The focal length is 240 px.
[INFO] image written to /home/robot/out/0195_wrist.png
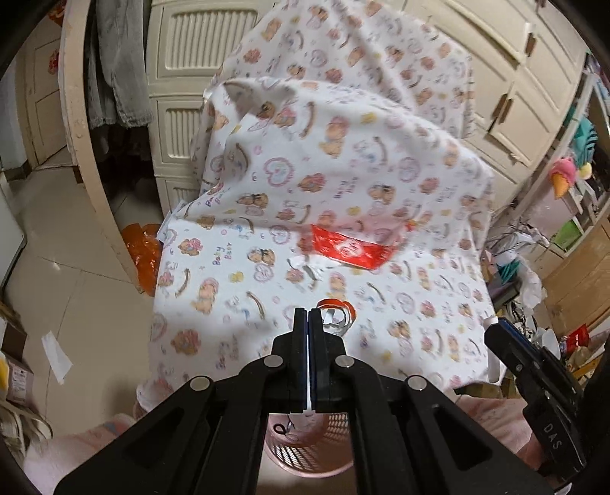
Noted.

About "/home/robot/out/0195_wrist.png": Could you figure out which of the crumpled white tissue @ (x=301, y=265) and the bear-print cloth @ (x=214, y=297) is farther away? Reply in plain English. The crumpled white tissue is further.
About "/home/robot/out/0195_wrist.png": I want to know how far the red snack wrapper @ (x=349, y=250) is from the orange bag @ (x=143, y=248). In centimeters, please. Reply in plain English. 61.8 cm
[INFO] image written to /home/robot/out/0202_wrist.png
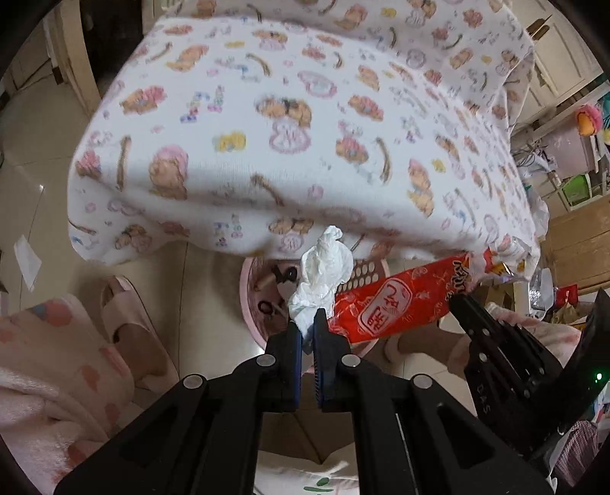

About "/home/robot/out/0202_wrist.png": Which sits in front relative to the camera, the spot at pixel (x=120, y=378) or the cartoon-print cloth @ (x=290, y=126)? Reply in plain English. The cartoon-print cloth @ (x=290, y=126) is nearer.
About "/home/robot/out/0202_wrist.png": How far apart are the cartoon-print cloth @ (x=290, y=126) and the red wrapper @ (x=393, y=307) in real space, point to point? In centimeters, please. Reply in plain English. roughly 16.3 cm
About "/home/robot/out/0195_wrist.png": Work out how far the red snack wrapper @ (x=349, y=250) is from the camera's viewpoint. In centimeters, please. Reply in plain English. About 33.4 cm.
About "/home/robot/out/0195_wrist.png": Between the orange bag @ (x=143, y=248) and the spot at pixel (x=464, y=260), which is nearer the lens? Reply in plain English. The spot at pixel (x=464, y=260) is closer to the camera.
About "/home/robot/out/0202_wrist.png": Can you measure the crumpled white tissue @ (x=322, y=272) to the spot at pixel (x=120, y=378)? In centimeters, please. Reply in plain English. Roughly 28.2 cm in a straight line.
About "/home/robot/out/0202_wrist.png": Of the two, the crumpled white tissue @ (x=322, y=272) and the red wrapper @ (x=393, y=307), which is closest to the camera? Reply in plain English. That's the crumpled white tissue.
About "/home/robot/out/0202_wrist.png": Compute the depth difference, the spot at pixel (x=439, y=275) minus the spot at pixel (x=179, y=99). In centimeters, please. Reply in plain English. The spot at pixel (x=439, y=275) is farther by 7.4 cm.
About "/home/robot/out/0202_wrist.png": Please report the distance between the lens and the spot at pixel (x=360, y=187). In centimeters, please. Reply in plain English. Its depth is about 13.2 cm.
